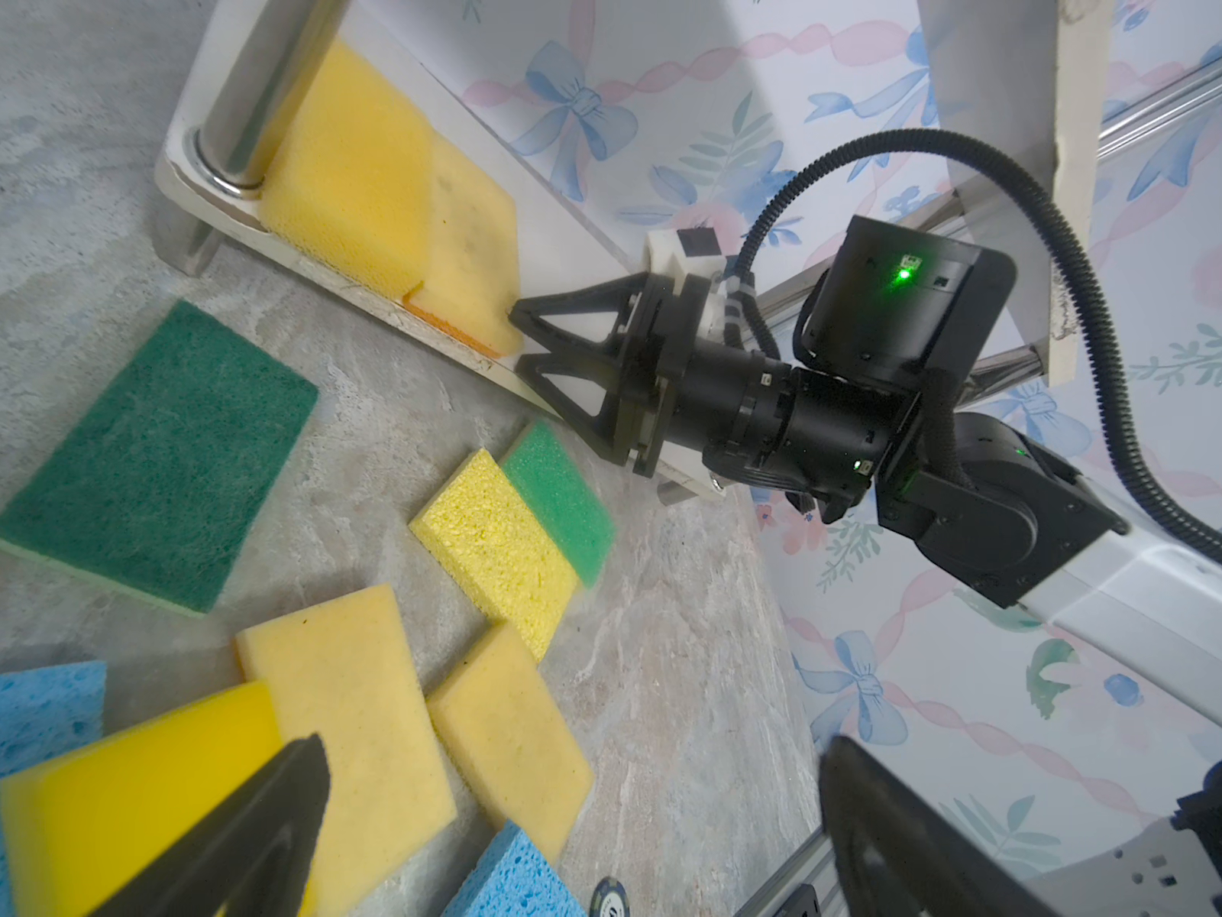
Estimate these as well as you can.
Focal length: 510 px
[request] Would a person carrying the green sponge near (137, 507) over to the pale yellow sponge near (331, 654) have to move it toward the right or the left side of the photo? Answer in JSON.
[reply] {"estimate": "right"}
[request] To get to the blue sponge near (0, 730) in this view, which way must the pale yellow sponge near (331, 654) slide, left or right? Answer in JSON.
[reply] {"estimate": "left"}
[request] With the pale yellow sponge near (331, 654) as the fixed target, is the green sponge near (137, 507) moved down or up in the image? Answer in JSON.
[reply] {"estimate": "down"}
[request] If the blue sponge near (0, 730) were pushed to the pale yellow sponge near (331, 654), would it move closer to the viewer or farther from the viewer? Answer in JSON.
[reply] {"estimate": "farther"}
[request] relative to the blue sponge near (0, 730), is the green sponge near (137, 507) down or up in the photo
Answer in JSON.
[reply] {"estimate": "up"}
